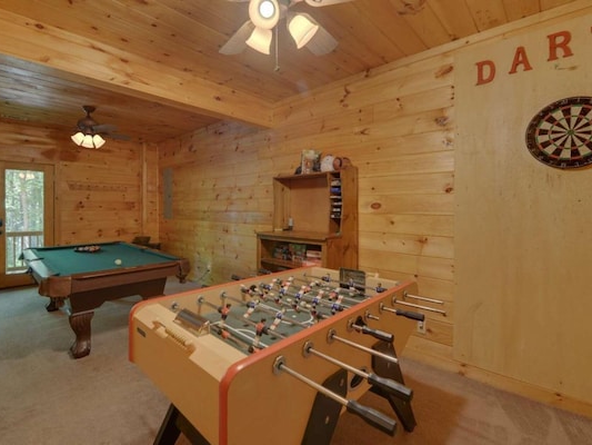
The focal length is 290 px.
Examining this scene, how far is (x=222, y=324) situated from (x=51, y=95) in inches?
139

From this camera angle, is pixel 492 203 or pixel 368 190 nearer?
pixel 492 203

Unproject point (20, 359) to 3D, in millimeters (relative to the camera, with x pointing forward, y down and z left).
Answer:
(2127, 1096, 2205)

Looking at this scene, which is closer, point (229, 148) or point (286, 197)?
point (286, 197)

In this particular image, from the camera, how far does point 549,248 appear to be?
199cm

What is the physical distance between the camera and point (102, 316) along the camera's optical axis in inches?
120

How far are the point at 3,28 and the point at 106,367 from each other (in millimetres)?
2413

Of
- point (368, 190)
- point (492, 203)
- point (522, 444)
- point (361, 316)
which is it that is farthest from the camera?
point (368, 190)

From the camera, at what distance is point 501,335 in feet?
7.05

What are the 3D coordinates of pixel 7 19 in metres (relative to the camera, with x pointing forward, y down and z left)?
(1.68, -1.29, 1.84)

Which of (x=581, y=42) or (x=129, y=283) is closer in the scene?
(x=581, y=42)

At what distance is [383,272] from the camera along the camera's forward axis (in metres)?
2.62

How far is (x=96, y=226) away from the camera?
15.7 feet

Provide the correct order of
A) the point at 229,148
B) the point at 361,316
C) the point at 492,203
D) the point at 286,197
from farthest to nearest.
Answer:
the point at 229,148
the point at 286,197
the point at 492,203
the point at 361,316

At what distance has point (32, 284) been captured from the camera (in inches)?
164

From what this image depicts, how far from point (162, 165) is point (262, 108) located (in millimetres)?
2919

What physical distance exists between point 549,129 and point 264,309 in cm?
207

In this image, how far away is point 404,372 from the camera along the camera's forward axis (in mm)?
2289

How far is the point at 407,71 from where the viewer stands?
2489 millimetres

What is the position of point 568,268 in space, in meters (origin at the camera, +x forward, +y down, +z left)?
(1.94, 0.28, -1.66)

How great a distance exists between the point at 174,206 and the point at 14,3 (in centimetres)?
363

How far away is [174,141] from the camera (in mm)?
5029

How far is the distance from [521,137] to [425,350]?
1.70m
